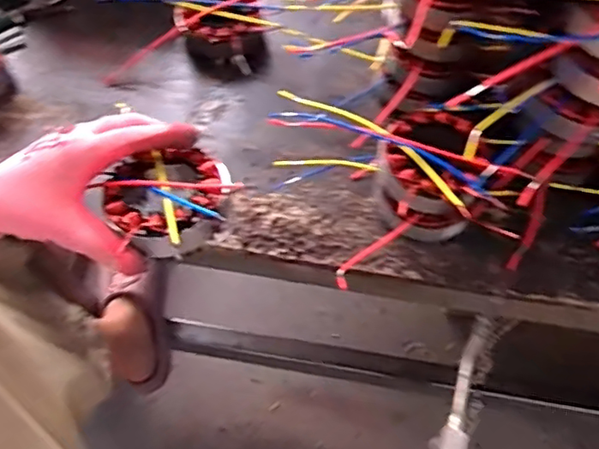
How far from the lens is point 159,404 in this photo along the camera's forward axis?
3.252 feet

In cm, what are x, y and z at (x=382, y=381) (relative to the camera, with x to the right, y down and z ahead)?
(12.4, 23.4, 87.4)

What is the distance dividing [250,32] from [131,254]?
11.57 inches

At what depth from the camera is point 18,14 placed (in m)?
0.633

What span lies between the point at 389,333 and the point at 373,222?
58.8 cm

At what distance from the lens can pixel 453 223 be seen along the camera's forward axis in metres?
0.486

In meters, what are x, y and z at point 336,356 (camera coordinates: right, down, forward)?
(0.055, 0.196, 0.873)

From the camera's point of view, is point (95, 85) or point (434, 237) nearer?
point (434, 237)

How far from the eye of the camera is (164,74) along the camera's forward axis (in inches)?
24.09

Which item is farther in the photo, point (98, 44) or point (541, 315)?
point (98, 44)

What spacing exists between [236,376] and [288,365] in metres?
0.158

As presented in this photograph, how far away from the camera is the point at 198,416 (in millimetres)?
985

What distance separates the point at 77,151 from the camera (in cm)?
39.2

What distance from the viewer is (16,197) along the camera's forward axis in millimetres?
392

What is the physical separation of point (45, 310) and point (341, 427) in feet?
1.737

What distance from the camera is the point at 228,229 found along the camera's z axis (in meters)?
0.521

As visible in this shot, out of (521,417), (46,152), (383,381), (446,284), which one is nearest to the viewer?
(46,152)

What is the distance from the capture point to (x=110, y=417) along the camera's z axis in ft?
3.191

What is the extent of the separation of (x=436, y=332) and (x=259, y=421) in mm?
345

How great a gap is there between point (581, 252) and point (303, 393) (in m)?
0.602

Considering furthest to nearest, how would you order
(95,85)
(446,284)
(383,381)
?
(383,381), (95,85), (446,284)

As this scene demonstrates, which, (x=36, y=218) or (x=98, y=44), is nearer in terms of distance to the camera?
(x=36, y=218)

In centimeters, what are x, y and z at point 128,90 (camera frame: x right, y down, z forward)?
(-17.4, -13.7, 59.9)
